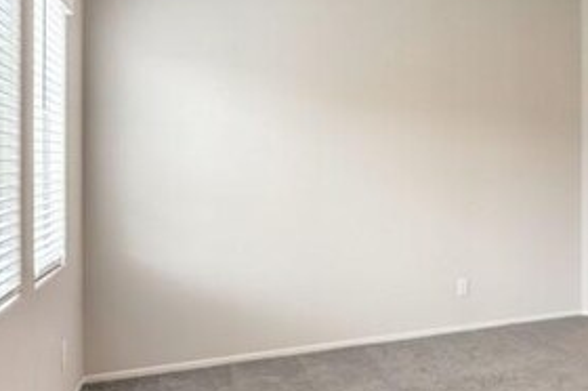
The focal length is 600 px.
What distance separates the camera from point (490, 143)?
449 centimetres

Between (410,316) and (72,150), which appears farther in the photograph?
(410,316)

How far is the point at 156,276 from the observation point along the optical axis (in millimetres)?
3966

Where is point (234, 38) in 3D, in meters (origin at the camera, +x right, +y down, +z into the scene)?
(-0.35, -1.01, 4.01)

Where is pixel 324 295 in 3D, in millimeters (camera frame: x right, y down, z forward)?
(238, 684, 4211)

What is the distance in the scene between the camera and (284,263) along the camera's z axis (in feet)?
13.6

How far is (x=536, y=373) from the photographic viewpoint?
347 centimetres

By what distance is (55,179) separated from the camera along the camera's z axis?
332 centimetres

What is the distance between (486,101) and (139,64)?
96.6 inches

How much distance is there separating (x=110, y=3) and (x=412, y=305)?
9.17 feet

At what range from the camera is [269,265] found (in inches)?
162

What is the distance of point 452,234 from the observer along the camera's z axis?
4435 mm

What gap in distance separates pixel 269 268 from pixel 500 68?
7.66 feet

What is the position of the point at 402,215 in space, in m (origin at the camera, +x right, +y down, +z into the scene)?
(0.81, 0.14, 4.33)

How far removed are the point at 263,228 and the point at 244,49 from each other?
1.17 m

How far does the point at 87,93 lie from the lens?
12.7 ft

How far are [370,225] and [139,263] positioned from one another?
1.50 meters

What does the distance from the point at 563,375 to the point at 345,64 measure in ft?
8.20

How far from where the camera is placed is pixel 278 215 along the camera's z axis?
4122mm
